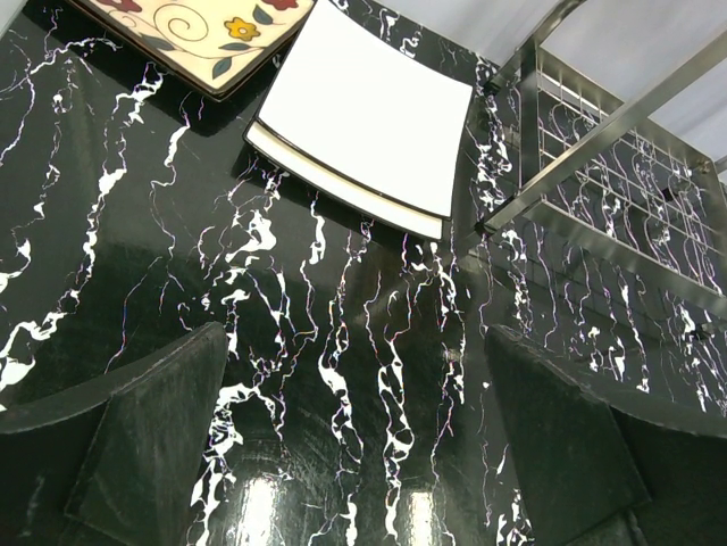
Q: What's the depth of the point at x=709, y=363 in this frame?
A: 60.6cm.
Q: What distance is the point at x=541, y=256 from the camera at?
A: 54.2cm.
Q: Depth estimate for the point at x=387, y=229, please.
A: 45.5cm.
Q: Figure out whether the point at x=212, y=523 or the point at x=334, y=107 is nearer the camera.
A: The point at x=212, y=523.
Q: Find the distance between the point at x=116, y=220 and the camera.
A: 34.1cm.
